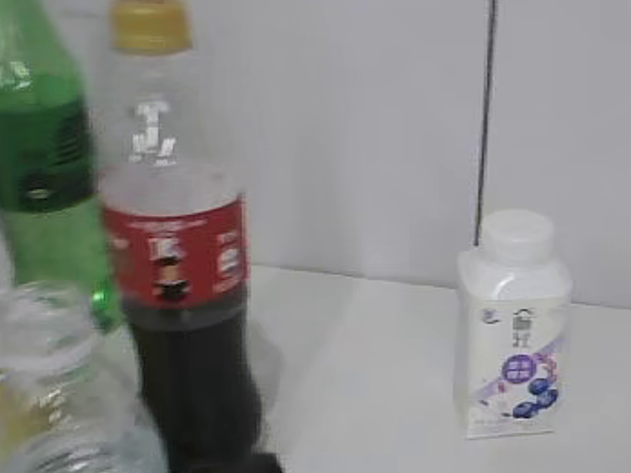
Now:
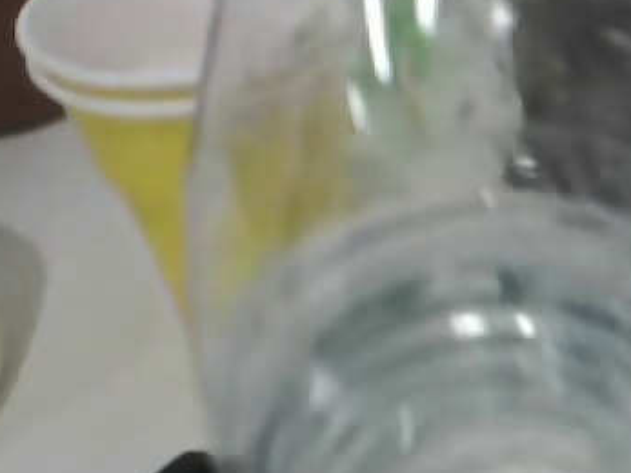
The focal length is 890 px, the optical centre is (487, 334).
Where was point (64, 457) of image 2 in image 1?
out of view
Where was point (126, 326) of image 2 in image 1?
out of view
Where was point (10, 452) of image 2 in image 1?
out of view
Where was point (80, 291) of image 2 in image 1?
out of view
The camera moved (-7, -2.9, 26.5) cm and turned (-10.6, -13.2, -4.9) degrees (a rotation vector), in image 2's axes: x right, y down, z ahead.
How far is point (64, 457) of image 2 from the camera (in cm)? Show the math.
Match in image 1: out of view, so can't triangulate
Depth by eye ≈ 19.4 cm
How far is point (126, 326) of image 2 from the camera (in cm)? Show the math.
Match in image 1: out of view, so can't triangulate
Depth by eye ≈ 22.0 cm
